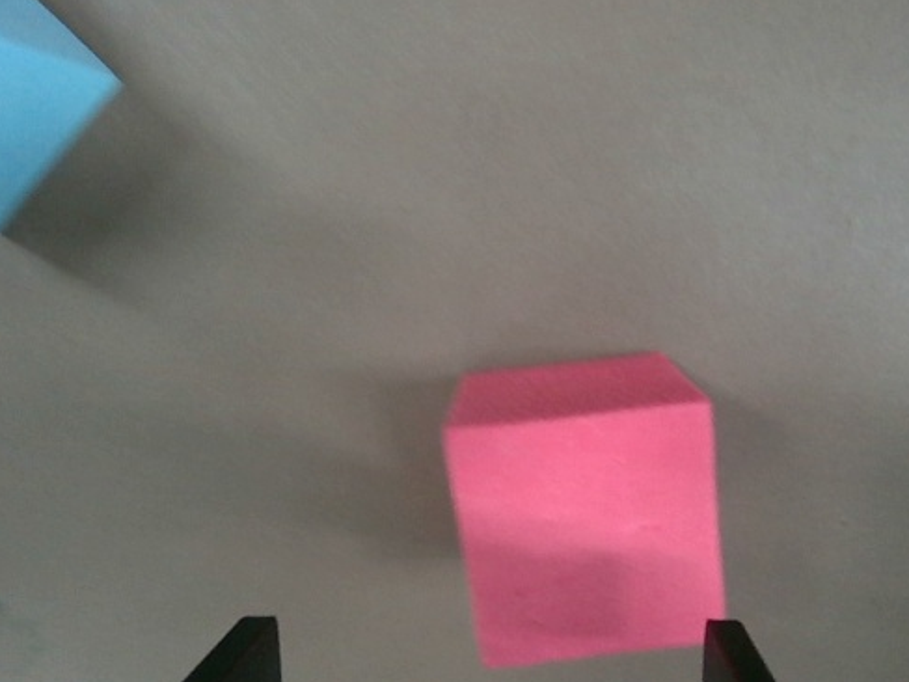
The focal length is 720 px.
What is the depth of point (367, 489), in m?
0.225
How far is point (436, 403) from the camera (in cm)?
21.9
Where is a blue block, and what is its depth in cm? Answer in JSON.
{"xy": [19, 82], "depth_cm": 16.4}
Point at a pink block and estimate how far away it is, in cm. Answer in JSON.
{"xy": [582, 472], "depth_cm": 16.1}
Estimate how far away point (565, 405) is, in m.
0.170
